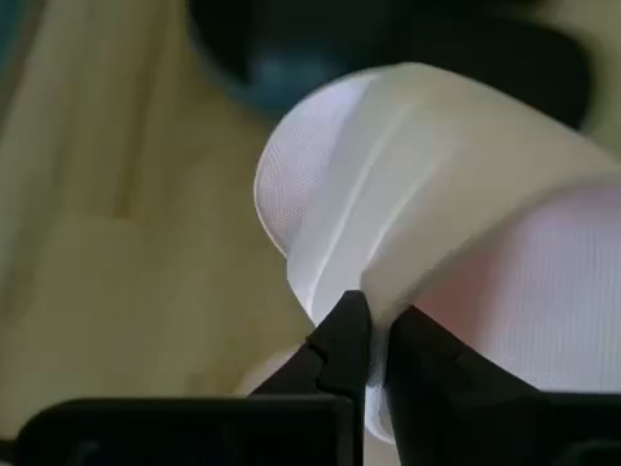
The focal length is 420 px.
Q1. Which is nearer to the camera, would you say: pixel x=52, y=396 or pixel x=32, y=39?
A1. pixel x=52, y=396

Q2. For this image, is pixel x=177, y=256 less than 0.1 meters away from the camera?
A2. no

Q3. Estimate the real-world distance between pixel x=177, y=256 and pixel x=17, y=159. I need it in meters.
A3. 0.110

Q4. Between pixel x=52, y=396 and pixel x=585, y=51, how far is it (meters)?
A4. 0.356

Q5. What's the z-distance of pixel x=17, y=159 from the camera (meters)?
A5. 0.247

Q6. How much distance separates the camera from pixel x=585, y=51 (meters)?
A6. 0.240

